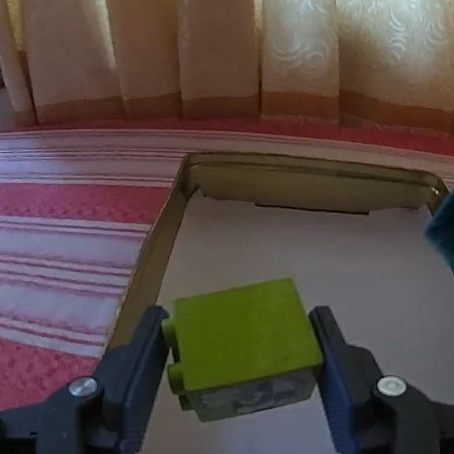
> The green toy brick at pixel (246,350) — how wide is it in reality in meters?
0.041 m.
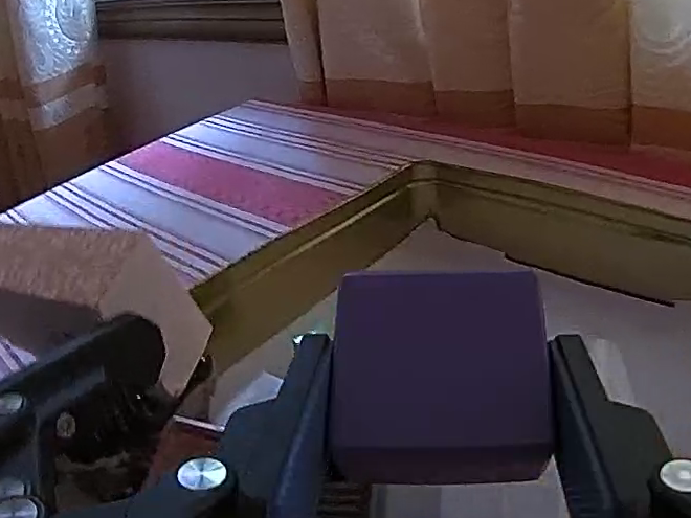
> The dark purple block at pixel (438,383) — how wide is it in reality in meters?
0.038 m.
